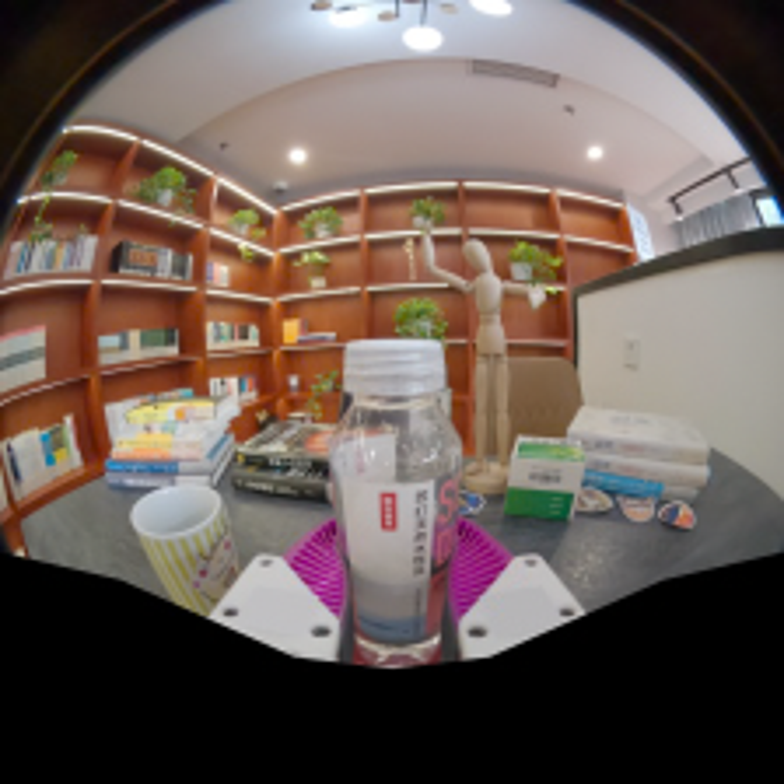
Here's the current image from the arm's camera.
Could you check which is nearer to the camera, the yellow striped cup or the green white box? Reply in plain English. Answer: The yellow striped cup is the nearer one.
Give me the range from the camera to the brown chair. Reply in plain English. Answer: 92.9 cm from the camera.
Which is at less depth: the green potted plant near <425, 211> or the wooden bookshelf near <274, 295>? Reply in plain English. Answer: That would be the green potted plant.
